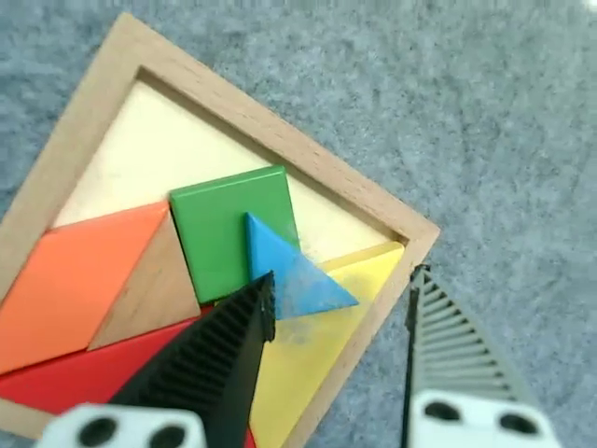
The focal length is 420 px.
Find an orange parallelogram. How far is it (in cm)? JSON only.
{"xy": [76, 281], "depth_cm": 11.8}
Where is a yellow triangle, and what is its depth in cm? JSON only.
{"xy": [308, 355], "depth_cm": 14.6}
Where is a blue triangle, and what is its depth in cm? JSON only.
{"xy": [294, 274], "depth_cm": 12.5}
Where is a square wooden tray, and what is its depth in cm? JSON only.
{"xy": [104, 84], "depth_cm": 11.0}
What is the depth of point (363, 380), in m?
0.17
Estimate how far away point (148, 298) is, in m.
0.12
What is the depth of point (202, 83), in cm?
11.7
